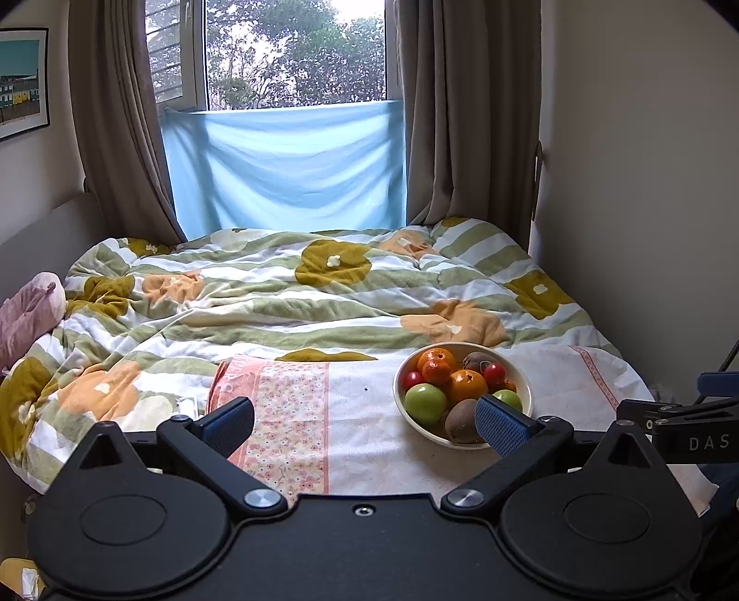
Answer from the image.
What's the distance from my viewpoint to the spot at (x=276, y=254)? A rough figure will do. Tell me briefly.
The camera sees the spot at (x=276, y=254) at a depth of 121 cm.
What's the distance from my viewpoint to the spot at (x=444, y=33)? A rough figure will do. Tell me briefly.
The camera sees the spot at (x=444, y=33) at a depth of 94 cm.
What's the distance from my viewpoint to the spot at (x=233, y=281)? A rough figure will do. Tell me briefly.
The camera sees the spot at (x=233, y=281) at a depth of 109 cm.
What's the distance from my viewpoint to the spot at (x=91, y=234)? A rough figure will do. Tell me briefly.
The camera sees the spot at (x=91, y=234) at a depth of 115 cm.
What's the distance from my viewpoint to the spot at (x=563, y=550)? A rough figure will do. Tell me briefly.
The camera sees the spot at (x=563, y=550) at a depth of 4 cm.
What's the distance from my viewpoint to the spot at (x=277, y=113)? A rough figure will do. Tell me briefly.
The camera sees the spot at (x=277, y=113) at a depth of 132 cm.
